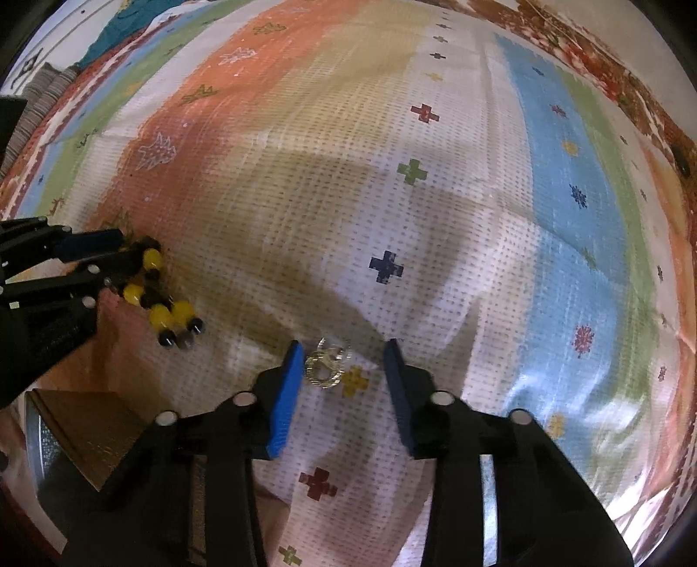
**Question:** Which is further into the scene, the spot at (515, 435) or the spot at (318, 497)? Return JSON.
**Answer:** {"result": "spot at (318, 497)"}

**Question:** Find the distance between the spot at (225, 300) and the camera. In inches, please. Roughly is fine. Return JSON.
**Answer:** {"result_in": 5}

**Question:** If I'm looking through this camera, how far away is the spot at (281, 268) in inches? Roughly is fine. Return JSON.
**Answer:** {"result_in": 5}

